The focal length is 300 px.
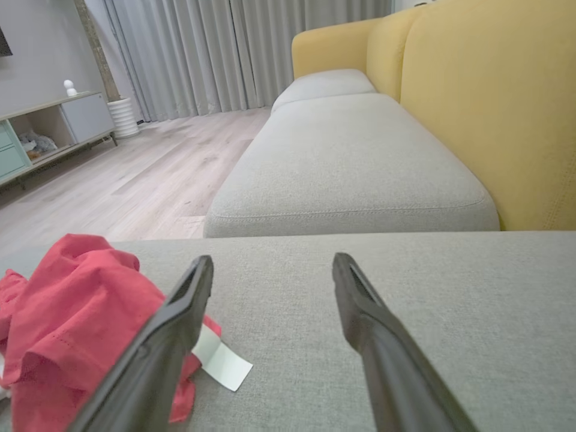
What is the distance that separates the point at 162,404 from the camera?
59 millimetres

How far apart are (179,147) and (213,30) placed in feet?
5.274

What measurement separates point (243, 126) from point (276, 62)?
40.58 inches

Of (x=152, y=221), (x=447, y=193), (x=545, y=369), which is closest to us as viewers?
(x=545, y=369)

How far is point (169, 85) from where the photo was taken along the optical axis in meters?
3.468

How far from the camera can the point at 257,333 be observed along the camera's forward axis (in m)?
0.255

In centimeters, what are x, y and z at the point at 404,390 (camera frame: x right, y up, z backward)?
(2.4, -3.6, -6.0)

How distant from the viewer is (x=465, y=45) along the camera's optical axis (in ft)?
2.391

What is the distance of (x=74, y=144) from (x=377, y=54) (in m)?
2.298

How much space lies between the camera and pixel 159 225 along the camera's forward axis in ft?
4.139

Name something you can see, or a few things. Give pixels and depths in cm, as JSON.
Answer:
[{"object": "garment", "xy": [65, 324], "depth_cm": 16.8}]

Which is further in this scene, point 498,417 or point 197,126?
point 197,126

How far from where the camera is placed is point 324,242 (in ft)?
1.303

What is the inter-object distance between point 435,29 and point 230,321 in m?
1.079

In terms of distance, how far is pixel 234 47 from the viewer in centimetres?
324.2

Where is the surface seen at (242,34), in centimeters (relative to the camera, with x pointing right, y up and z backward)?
(-47.5, 187.9, -318.5)

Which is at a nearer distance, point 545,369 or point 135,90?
point 545,369

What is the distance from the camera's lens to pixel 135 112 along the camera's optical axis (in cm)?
363.0
